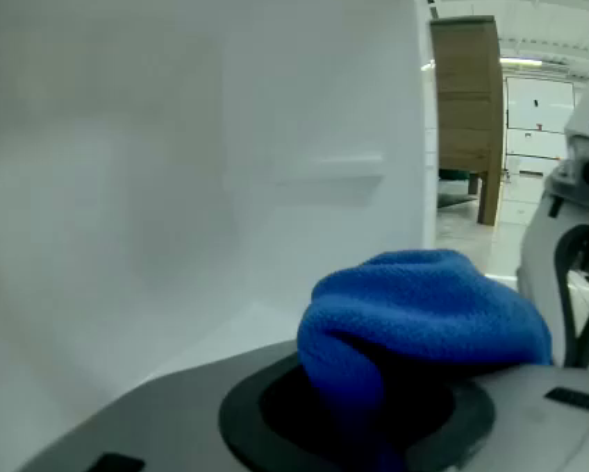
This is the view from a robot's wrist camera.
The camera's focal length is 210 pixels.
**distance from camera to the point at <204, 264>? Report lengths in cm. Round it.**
Roughly 18 cm.

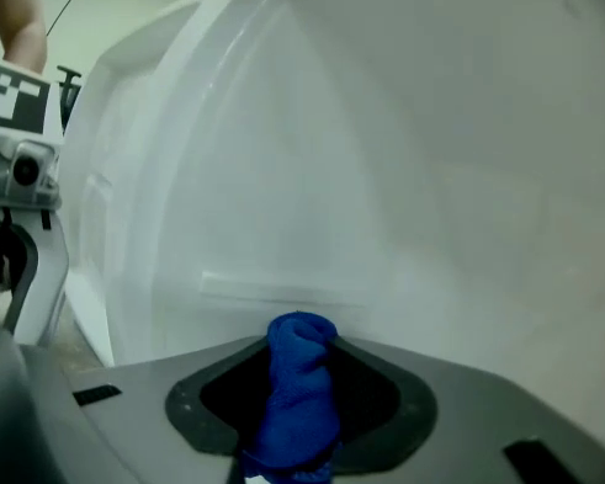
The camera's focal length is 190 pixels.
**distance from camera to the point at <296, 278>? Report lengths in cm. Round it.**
Roughly 11 cm.

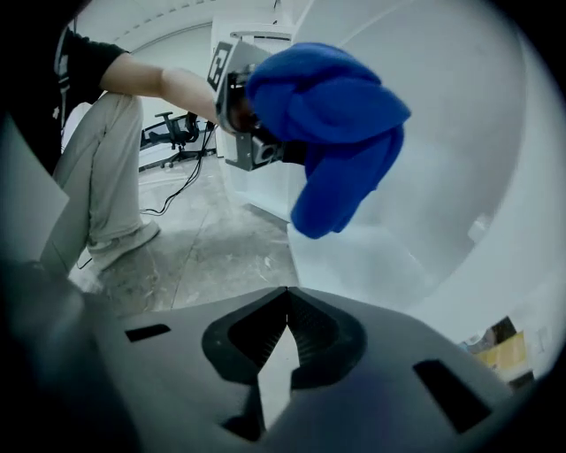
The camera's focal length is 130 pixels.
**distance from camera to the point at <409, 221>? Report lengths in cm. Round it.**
Roughly 20 cm.

